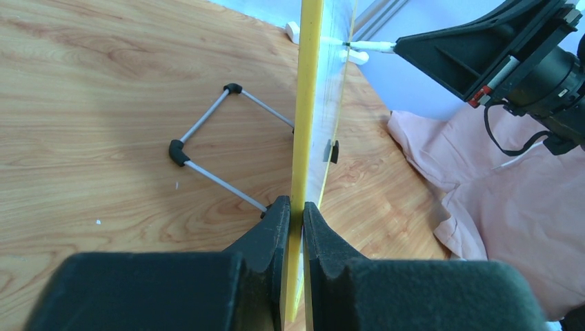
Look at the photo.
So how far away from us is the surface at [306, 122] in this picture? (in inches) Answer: Close to 4 in.
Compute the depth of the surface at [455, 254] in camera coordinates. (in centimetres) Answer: About 51 cm from the camera.
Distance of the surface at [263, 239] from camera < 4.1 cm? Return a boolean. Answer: false
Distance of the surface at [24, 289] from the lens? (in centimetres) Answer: Depth: 15 cm.
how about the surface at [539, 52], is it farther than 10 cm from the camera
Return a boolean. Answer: true
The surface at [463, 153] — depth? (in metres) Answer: It's roughly 0.66 m from the lens.
